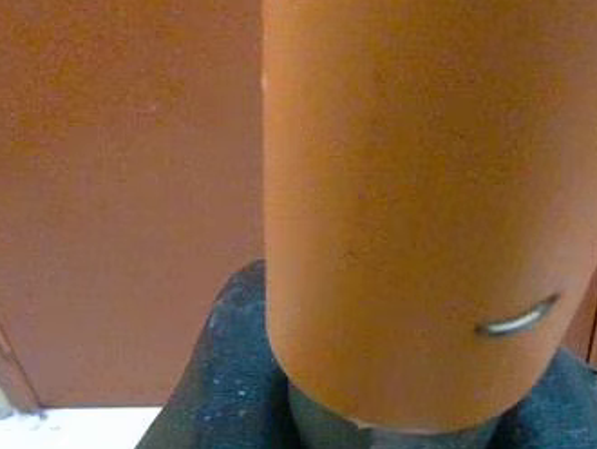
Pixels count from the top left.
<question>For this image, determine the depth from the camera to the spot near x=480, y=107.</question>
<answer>Approx. 5 centimetres</answer>
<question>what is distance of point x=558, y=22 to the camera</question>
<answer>Approx. 4 centimetres</answer>
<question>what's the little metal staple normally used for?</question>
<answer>it's normally used to fasten thin material like paper or card together.</answer>
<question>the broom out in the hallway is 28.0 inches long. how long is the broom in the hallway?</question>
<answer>28.0 inches</answer>
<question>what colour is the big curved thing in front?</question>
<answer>it's orange.</answer>
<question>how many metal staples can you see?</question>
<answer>there is one metal staple.</answer>
